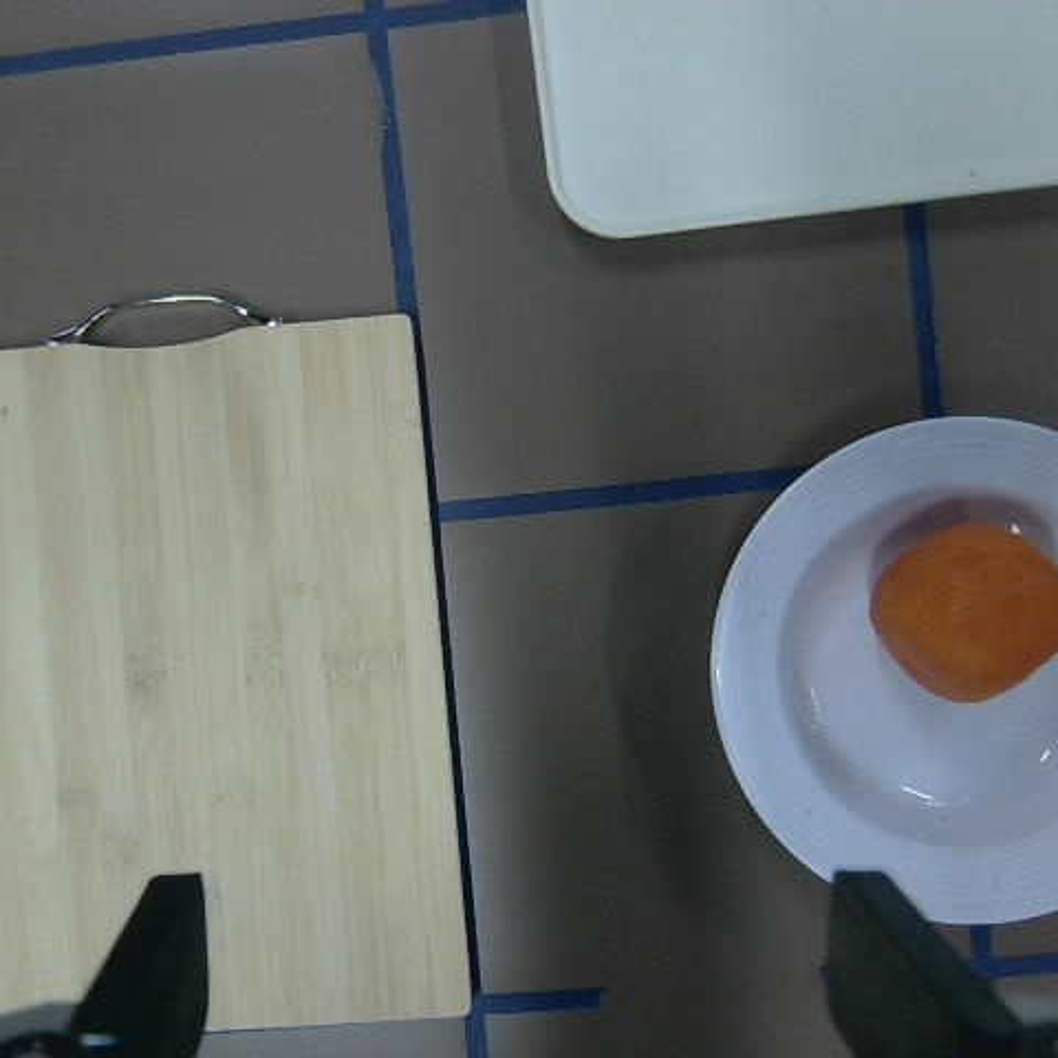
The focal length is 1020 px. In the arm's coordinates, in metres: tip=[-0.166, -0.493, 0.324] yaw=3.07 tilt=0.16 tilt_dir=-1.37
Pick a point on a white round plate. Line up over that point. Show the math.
White round plate: at (988, 805)
Where the gripper would land: (492, 680)
Offset right in the image ≈ 0.225 m
Offset up in the image ≈ -0.058 m
Image right, in the arm's axes = (cos(yaw), sin(yaw)) = (cos(3.07), sin(3.07)) = (-0.997, 0.072)
Image up, in the arm's axes = (-sin(yaw), cos(yaw)) = (-0.072, -0.997)
Move = offset right × image right + offset up × image up = 0.225 × (-0.997, 0.072) + (-0.058) × (-0.072, -0.997) = (-0.220, 0.074) m
Target = tip + move = (-0.166, -0.493) + (-0.220, 0.074) = (-0.386, -0.419) m
Length of the move = √((-0.220)² + 0.074²) = 0.232 m
Lined up before the move (within 0.02 m)? 0.232 ≥ 0.02, so no
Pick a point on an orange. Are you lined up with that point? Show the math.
Orange: at (968, 607)
Where the gripper would land: (492, 680)
Offset right in the image ≈ 0.191 m
Offset up in the image ≈ 0.035 m
Image right, in the arm's axes = (cos(yaw), sin(yaw)) = (cos(3.07), sin(3.07)) = (-0.997, 0.072)
Image up, in the arm's axes = (-sin(yaw), cos(yaw)) = (-0.072, -0.997)
Move = offset right × image right + offset up × image up = 0.191 × (-0.997, 0.072) + 0.035 × (-0.072, -0.997) = (-0.193, -0.021) m
Target = tip + move = (-0.166, -0.493) + (-0.193, -0.021) = (-0.359, -0.514) m
Length of the move = √((-0.193)² + (-0.021)²) = 0.194 m
Lined up (within 0.02 m)? 0.194 ≥ 0.02, so no
